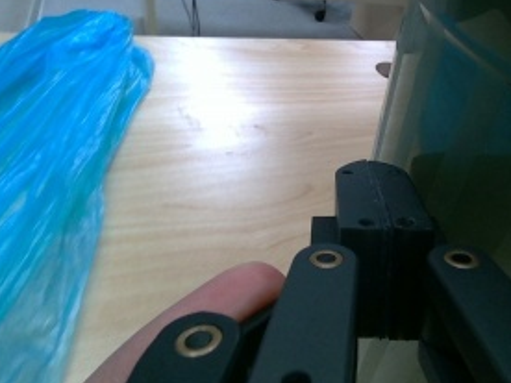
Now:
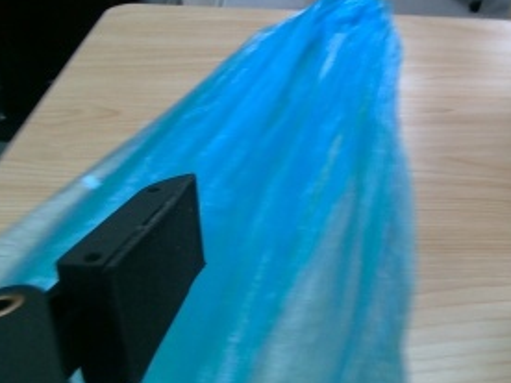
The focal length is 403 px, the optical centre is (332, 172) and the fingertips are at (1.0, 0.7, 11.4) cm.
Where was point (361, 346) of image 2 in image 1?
out of view
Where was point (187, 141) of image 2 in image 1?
out of view
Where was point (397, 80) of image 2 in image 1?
[125, 116]
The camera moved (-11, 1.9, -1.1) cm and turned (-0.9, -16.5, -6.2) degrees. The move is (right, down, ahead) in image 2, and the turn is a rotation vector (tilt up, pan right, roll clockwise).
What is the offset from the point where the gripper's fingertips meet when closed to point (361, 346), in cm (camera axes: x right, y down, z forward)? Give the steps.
Match in image 1: out of view, so can't triangulate
Depth ≈ 17.9 cm
Right of the camera = (x - centre x) · depth / focal length = (361 - 332) · 17.9 / 403 = 1.3 cm
Down from the camera = (y - centre y) · depth / focal length = (346 - 172) · 17.9 / 403 = 7.7 cm
From the fingertips = (right, down, depth) - fingertips = (1.3, 7.7, 17.9) - (1.0, 0.7, 11.4) = (0.3, 7.0, 6.5) cm
If I closed now, would that point be between the fingertips? no
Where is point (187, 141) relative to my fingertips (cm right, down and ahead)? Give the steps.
Match in image 1: out of view, so can't triangulate
Depth ≈ 24.9 cm
Right of the camera = (x - centre x) · depth / focal length = (187 - 332) · 24.9 / 403 = -9.0 cm
Down from the camera = (y - centre y) · depth / focal length = (141 - 172) · 24.9 / 403 = -1.9 cm
From the fingertips = (right, down, depth) - fingertips = (-9.0, -1.9, 24.9) - (1.0, 0.7, 11.4) = (-10.0, -2.6, 13.5) cm
If I closed now, would that point be between the fingertips? no
